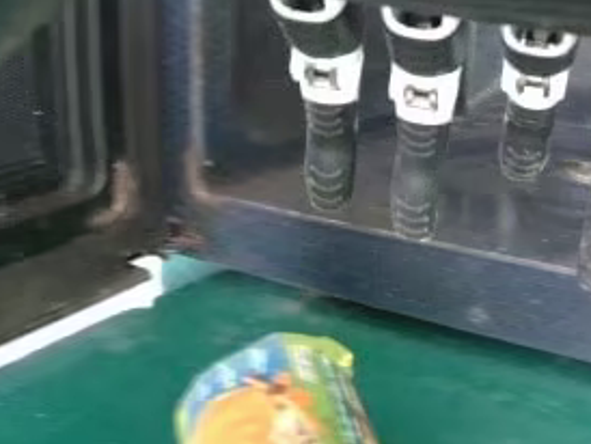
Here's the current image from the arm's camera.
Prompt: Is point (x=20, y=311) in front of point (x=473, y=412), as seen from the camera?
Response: no

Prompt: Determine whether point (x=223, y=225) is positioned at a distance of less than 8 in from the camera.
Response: no

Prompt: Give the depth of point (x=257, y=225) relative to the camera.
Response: 13.5 in from the camera.

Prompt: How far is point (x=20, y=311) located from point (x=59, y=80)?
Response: Around 3.6 in.

